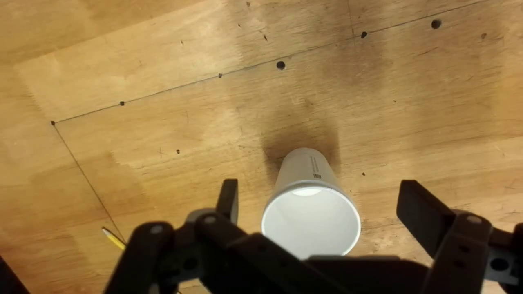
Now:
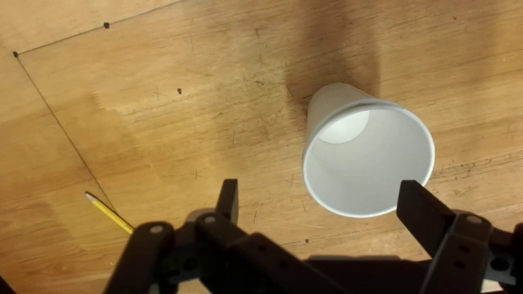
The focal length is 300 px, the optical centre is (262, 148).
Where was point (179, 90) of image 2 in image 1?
[177, 151]
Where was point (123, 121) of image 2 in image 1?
[133, 173]
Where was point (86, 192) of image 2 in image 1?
[103, 228]
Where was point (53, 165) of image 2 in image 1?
[77, 205]
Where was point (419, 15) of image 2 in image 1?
[366, 98]
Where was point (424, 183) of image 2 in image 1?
[354, 242]
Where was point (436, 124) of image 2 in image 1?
[389, 181]
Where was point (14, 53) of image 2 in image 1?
[52, 122]
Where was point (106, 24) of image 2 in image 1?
[122, 102]
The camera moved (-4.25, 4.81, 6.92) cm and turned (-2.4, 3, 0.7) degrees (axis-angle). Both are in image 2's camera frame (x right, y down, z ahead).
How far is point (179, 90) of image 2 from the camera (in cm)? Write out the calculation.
In image 1: (177, 151)
Lens distortion: small
With the camera's turn undone = (177, 151) rotated by (2.4, -3, -0.7) degrees = (160, 140)
Shift in y = 140 - 90 = 50 px
Pixels from centre = 140 - 148 = -8 px
Depth = (focal length × move down - pixels from centre × move ahead) / shift = (300 × 4.81 - (-8) × 6.92) / 50 = (1443 - (-55.36)) / 50 = 1498.36 / 50 = 30.0 cm
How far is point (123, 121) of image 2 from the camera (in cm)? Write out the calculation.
In image 1: (133, 173)
Lens distortion: small
With the camera's turn undone = (133, 173) rotated by (2.4, -3, -0.7) degrees = (115, 163)
Shift in y = 163 - 121 = 42 px
Pixels from centre = 163 - 148 = 15 px
Depth = (focal length × move down - pixels from centre × move ahead) / shift = (300 × 4.81 - 15 × 6.92) / 42 = (1443 - 103.8) / 42 = 1339.2 / 42 = 31.9 cm
